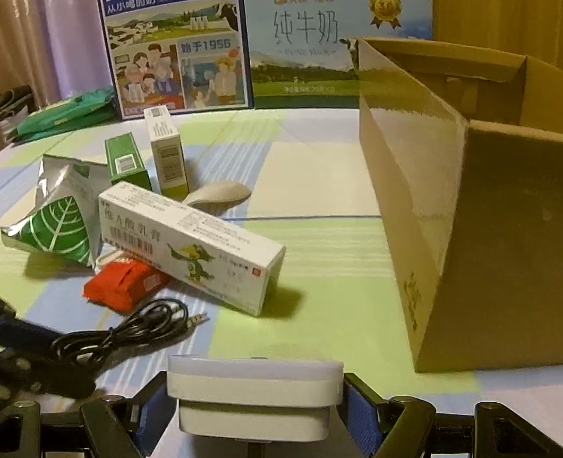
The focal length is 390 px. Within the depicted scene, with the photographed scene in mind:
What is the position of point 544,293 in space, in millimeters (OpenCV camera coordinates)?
(123, 25, 155)

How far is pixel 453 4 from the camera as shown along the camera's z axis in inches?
23.37

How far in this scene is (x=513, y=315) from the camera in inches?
6.41

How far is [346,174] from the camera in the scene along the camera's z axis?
1.286ft

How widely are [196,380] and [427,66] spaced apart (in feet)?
1.38

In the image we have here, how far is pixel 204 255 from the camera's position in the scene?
8.81 inches

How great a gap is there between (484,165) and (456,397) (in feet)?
0.38

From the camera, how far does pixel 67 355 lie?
0.18 m

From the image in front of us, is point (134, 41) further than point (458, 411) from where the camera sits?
Yes

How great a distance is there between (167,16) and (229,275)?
47.9cm

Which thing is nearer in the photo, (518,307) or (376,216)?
(518,307)

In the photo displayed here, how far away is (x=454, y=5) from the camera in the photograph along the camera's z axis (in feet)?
1.95

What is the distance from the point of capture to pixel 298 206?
0.34 metres

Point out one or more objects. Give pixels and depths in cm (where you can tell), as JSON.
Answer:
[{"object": "pale spoon", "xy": [218, 194], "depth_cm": 33.7}, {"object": "white plug adapter", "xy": [255, 382], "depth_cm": 10.6}, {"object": "cable", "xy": [141, 324]}, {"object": "open cardboard box", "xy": [549, 247], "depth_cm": 14.2}]

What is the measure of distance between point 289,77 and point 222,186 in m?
0.30

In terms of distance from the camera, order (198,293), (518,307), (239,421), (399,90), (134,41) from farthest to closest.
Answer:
(134,41) > (198,293) > (399,90) > (518,307) > (239,421)

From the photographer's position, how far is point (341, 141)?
18.47 inches

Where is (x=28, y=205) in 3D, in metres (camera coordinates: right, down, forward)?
(-0.287, -0.036, 0.391)
